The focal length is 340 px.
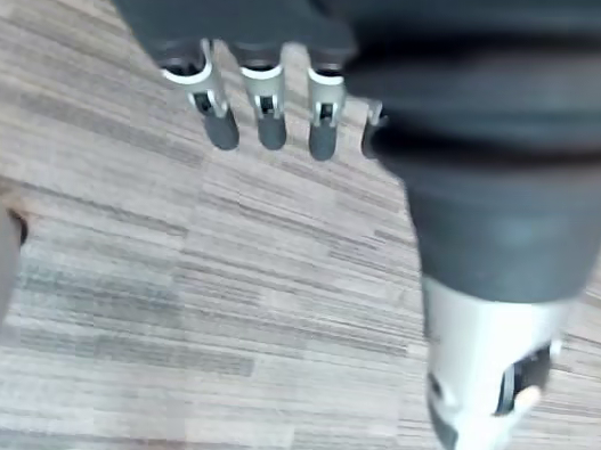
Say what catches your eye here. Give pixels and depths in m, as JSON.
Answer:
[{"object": "striped floor", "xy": [233, 287], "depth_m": 0.560}]

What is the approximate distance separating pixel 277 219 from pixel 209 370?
261 mm

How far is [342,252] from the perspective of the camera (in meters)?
0.631

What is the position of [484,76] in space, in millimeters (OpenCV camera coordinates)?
(24, -20, 44)

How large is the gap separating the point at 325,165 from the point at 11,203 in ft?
1.525

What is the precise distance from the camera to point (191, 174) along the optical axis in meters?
0.561

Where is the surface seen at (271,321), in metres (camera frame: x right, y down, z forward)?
(-0.047, 0.160, 0.572)

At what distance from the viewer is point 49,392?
18.49 inches

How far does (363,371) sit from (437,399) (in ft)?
1.774

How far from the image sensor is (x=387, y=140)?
2.42 inches

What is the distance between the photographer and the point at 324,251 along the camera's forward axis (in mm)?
619

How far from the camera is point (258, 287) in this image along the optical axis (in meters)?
0.572

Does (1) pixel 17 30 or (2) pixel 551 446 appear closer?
(1) pixel 17 30

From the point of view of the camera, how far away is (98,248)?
1.665 feet

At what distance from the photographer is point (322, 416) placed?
0.580 metres

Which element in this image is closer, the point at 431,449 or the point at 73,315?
the point at 73,315

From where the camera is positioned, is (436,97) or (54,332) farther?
(54,332)

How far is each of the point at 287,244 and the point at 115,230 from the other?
0.259 meters
